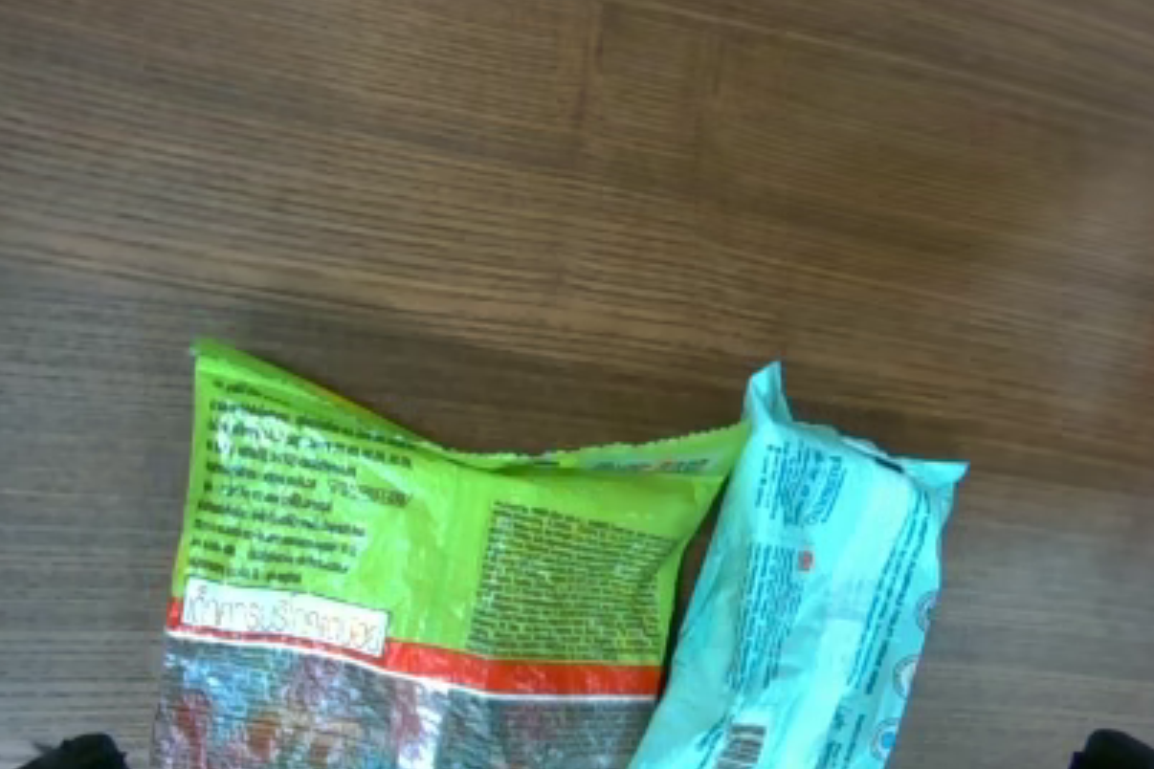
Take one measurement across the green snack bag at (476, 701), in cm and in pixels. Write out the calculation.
Physical span ≈ 12.2 cm
Opposite edges: (167, 657), (644, 725)
Apparent span = sqrt((644 - 167)^2 + (725 - 657)^2) = 482 px
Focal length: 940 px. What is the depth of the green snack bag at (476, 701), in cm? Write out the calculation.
Distance = focal length * physical span / apparent span = 940 * 12.2 / 482 = 23.8 cm
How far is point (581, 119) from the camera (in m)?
0.264
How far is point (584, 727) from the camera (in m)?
0.243
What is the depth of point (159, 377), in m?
0.238
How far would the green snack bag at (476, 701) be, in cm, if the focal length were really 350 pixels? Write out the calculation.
Distance = focal length * physical span / apparent span = 350 * 12.2 / 482 = 8.9 cm
